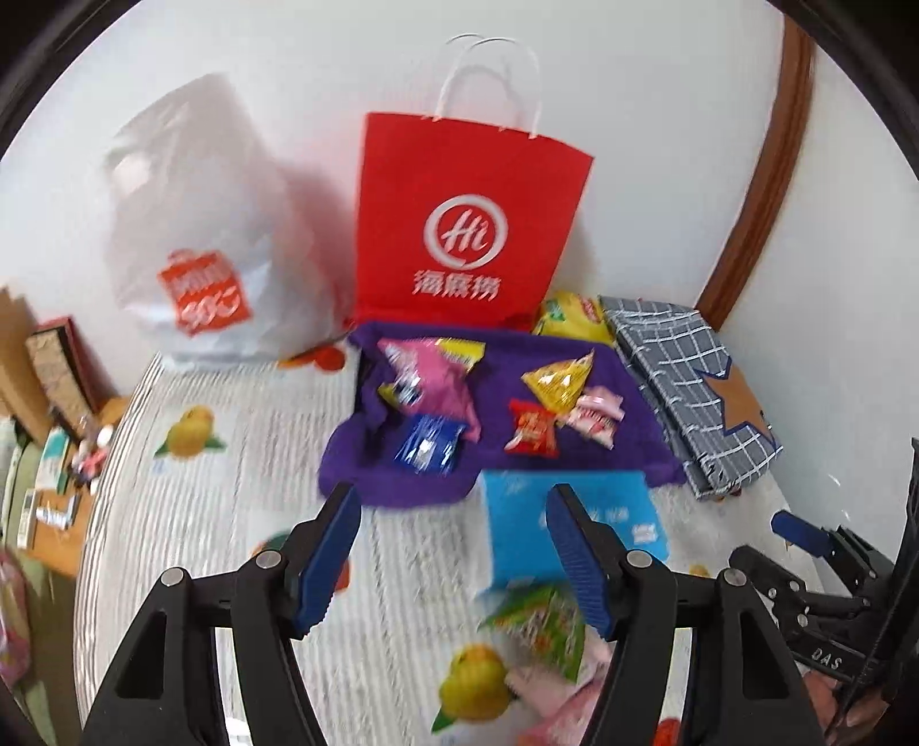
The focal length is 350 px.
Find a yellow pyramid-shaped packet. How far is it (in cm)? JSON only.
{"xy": [560, 379], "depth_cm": 37.1}
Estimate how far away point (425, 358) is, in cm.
32.2
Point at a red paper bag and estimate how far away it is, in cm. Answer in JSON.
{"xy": [466, 218], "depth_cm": 32.1}
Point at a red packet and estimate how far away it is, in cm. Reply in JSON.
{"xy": [532, 434], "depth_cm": 33.2}
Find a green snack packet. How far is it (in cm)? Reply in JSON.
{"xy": [543, 629], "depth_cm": 18.8}
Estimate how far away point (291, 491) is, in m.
0.270
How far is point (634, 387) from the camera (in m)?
0.396
